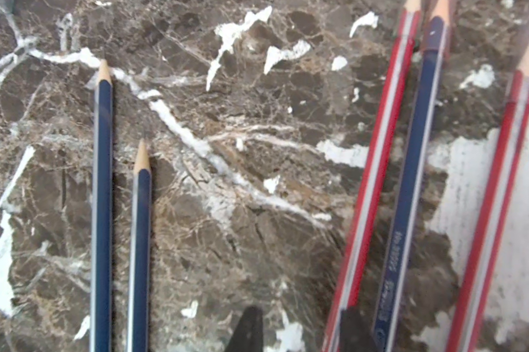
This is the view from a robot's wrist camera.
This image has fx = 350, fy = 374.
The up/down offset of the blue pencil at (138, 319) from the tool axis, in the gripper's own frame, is 1.2 inches down.
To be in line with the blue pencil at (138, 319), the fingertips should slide 2.3 inches left.
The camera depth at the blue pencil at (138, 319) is 5.1 inches.
